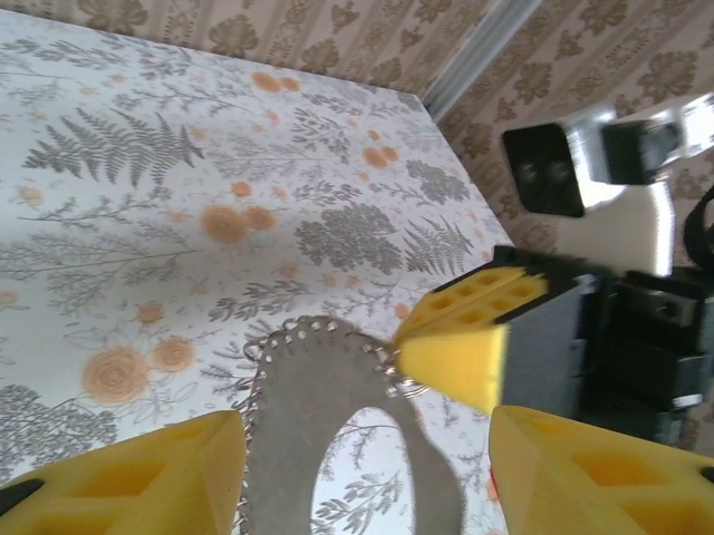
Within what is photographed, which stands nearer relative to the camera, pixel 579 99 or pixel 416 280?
pixel 416 280

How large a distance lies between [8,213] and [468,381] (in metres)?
0.36

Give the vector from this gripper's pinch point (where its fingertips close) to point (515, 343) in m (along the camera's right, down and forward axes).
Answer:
(0.052, -0.008, 0.057)

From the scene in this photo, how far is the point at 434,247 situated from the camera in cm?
59.3

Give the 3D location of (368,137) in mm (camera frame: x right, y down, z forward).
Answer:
(12, -197, 656)

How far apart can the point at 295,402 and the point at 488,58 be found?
30.32 inches

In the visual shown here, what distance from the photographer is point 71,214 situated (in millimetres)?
350

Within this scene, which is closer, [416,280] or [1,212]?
[1,212]

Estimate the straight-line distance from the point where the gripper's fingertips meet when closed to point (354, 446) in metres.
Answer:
0.30

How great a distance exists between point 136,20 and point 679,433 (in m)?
0.61

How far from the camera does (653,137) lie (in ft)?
0.51

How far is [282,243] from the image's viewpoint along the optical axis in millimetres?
454

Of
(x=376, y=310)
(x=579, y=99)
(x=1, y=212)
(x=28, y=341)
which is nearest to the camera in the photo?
(x=28, y=341)

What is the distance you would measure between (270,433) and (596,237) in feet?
0.57

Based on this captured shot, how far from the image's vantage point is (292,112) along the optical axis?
0.59 m

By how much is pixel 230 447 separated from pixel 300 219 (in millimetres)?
414

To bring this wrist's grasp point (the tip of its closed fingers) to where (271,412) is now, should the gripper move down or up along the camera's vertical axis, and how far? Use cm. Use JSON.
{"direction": "down", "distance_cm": 3.3}

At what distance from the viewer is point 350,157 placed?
60.2cm

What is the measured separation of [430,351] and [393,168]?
0.52 m

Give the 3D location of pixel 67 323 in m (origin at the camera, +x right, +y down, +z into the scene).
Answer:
(-0.209, 0.040, 0.307)

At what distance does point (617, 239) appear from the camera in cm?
18.1

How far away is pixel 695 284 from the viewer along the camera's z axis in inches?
5.94

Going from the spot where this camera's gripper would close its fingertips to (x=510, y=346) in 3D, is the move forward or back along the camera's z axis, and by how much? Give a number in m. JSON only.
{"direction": "forward", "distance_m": 0.056}

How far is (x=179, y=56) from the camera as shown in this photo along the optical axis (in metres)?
0.52

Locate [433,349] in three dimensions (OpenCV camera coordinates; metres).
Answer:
(0.026, 0.029, 0.156)

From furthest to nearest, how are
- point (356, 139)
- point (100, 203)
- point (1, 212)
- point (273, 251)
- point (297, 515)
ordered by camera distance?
point (356, 139) → point (273, 251) → point (100, 203) → point (1, 212) → point (297, 515)

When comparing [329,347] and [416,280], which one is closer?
[329,347]
